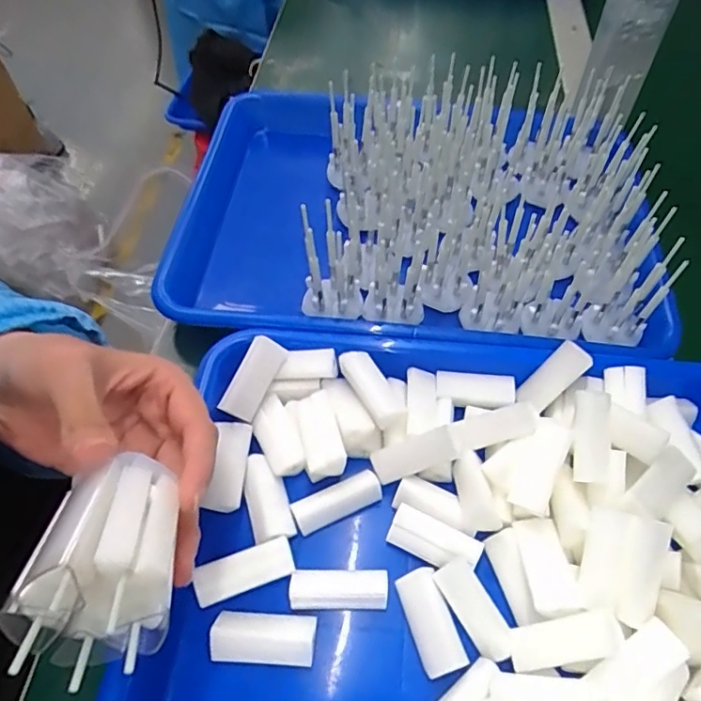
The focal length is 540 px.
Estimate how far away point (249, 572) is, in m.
0.249
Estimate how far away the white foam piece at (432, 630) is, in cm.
25.1
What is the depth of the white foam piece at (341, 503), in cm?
28.2
